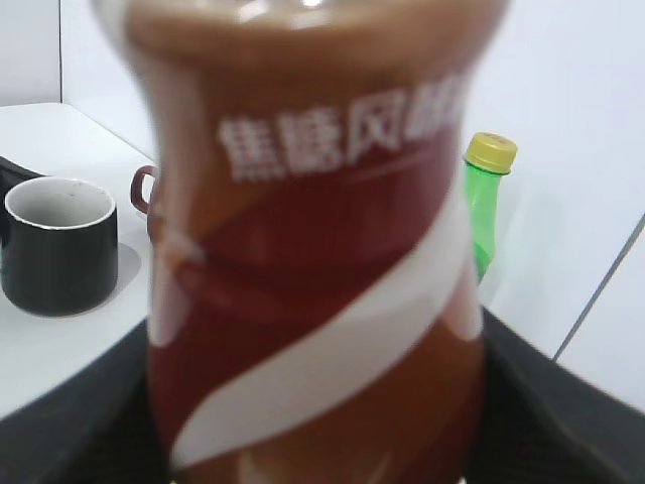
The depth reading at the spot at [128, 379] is 82 mm.
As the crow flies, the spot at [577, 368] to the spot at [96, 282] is 412 mm.
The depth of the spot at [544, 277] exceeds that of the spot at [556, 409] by 360 mm.
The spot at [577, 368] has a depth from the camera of 440 mm.
